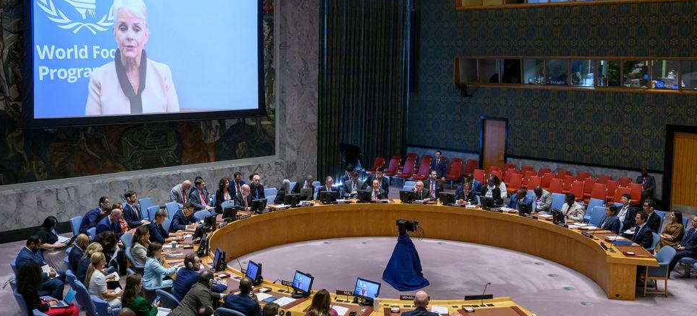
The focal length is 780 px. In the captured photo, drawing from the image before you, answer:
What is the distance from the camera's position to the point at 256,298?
8.59m

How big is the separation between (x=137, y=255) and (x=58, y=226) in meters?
4.84

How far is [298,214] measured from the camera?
14386 millimetres

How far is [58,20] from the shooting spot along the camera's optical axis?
13707 millimetres

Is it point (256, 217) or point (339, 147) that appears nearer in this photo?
point (256, 217)

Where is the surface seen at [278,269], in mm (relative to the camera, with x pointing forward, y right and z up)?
(12597, -1129, -1798)

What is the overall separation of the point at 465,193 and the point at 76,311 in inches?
333

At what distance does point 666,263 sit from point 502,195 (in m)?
5.01

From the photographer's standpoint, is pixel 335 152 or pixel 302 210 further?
pixel 335 152

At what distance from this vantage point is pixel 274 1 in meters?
18.1

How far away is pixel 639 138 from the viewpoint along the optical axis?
60.0 feet

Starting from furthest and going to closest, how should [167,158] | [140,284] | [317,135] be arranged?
[317,135], [167,158], [140,284]

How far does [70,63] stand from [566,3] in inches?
455

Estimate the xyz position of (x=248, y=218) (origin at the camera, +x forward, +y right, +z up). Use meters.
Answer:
(13.08, -1.67, -1.01)

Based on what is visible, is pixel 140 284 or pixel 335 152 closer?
pixel 140 284

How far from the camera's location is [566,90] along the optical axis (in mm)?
19305

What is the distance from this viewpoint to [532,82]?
20057 millimetres

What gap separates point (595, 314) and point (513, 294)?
51.1 inches

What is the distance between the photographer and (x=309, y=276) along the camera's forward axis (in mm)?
8816

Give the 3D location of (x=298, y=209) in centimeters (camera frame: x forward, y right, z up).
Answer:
(1421, -92, -94)

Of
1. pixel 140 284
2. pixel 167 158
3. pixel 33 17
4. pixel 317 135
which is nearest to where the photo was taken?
pixel 140 284

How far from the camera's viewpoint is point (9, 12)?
1337 cm

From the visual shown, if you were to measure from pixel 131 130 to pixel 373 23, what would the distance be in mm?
8004
